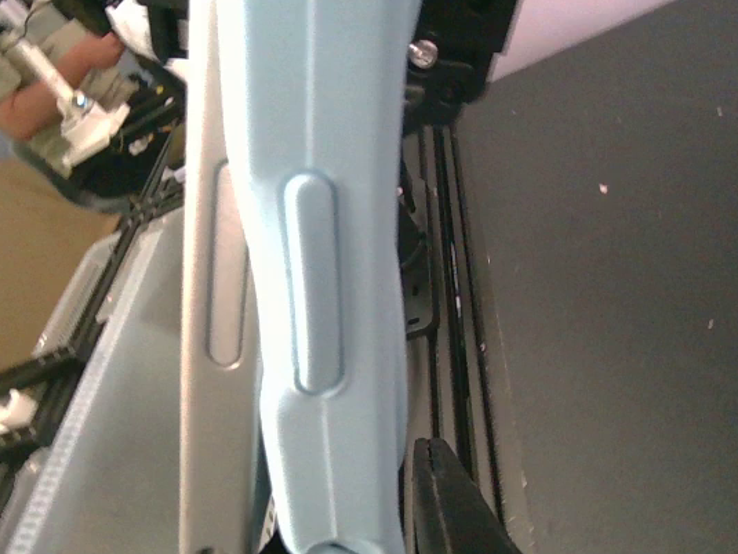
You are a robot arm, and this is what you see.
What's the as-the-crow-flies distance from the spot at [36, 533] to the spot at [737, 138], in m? 0.75 m.
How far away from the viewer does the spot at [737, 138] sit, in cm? 42 cm.
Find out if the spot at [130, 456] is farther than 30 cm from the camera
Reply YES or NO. YES.
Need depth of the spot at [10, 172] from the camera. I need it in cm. 184 cm.
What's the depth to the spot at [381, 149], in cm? 5 cm.
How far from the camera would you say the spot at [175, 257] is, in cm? 78 cm.
